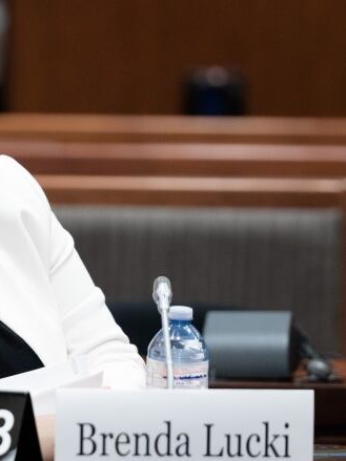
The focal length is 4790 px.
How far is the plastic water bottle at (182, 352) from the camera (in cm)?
490.7
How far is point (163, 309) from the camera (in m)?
4.85
